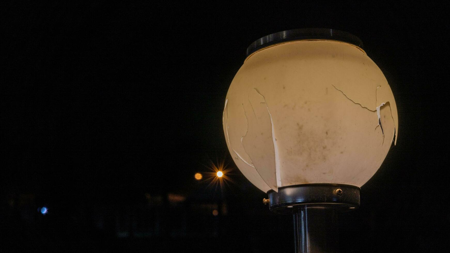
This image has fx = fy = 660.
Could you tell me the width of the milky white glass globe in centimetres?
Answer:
27.5
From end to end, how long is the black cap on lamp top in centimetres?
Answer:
18.6
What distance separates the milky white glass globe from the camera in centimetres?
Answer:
101.8
